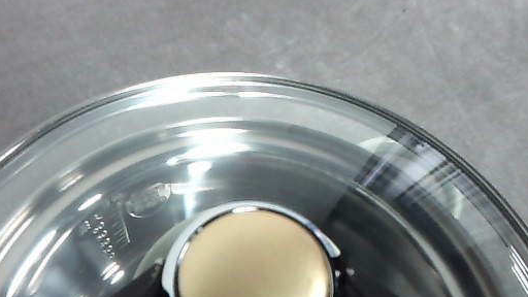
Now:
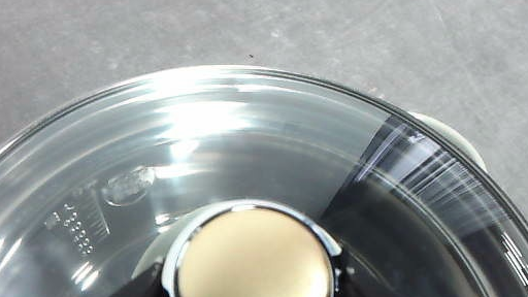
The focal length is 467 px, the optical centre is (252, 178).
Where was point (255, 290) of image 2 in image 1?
moved
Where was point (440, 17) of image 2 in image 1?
[432, 50]
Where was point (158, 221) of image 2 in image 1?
hidden
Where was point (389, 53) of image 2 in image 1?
[384, 83]
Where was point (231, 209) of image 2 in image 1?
moved
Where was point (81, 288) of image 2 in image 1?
[111, 281]
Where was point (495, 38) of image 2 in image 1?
[483, 70]
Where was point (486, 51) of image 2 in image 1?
[474, 81]
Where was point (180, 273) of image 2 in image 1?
moved
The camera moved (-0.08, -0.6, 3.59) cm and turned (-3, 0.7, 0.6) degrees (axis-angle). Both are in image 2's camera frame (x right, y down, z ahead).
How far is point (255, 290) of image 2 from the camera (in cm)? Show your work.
Match in image 1: it moved, so can't triangulate
Estimated depth: about 10.9 cm
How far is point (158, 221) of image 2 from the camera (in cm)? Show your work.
Match in image 1: hidden, so can't triangulate
Estimated depth: about 19.4 cm
